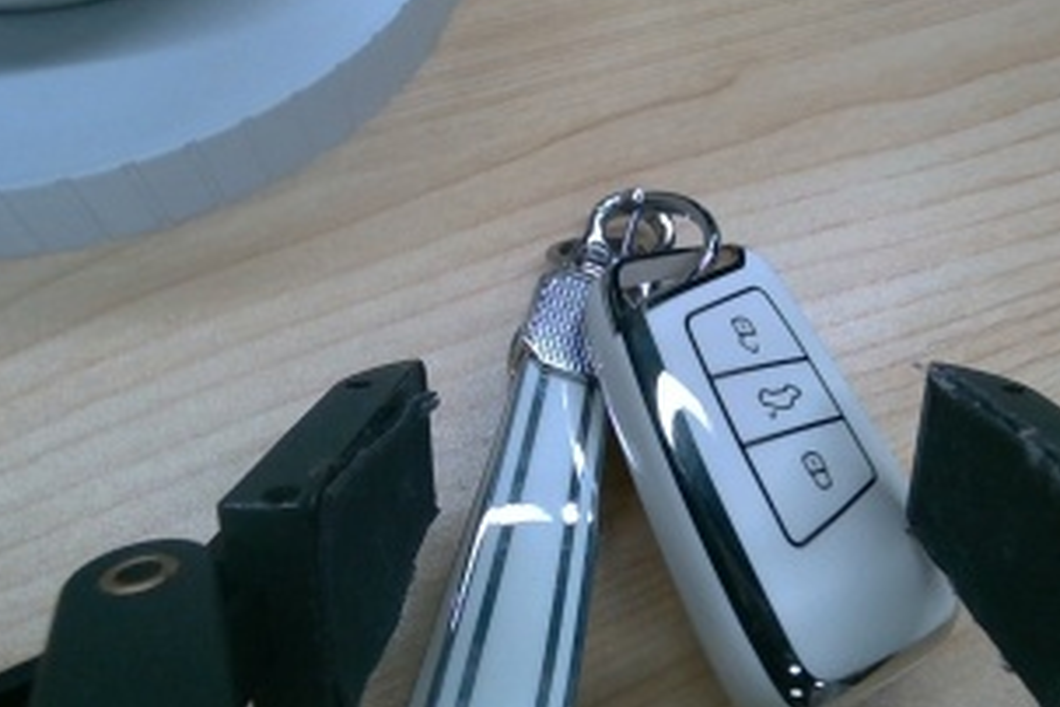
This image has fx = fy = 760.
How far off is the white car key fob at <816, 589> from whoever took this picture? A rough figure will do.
0.09 metres
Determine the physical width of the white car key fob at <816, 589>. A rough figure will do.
0.03 metres
